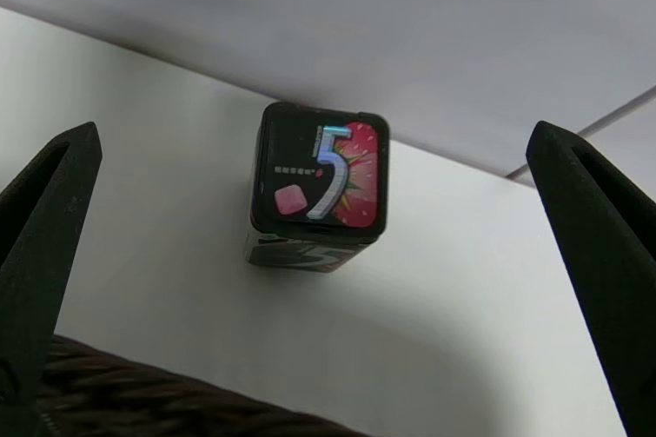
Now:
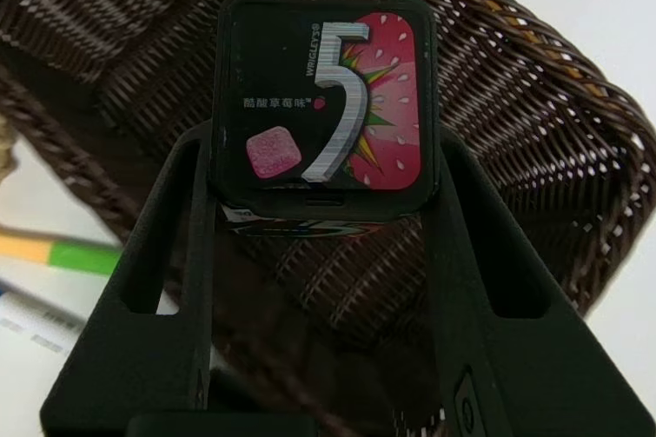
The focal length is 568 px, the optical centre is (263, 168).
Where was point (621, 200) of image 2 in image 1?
out of view
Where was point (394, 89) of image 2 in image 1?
moved
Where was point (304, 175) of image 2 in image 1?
moved
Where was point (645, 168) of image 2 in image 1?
out of view
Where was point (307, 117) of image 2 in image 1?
moved
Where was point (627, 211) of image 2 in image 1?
out of view
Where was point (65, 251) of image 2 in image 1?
out of view
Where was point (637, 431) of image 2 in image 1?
on the gripper
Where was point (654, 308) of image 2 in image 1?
out of view
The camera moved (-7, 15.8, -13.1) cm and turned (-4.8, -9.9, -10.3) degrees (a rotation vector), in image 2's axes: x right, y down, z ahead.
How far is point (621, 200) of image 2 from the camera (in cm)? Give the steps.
Same point in image 1: out of view, so can't triangulate
Depth by eye ≈ 24.4 cm
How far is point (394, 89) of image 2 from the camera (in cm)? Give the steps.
Same point in image 1: it moved, so can't triangulate
Depth by eye ≈ 10.5 cm
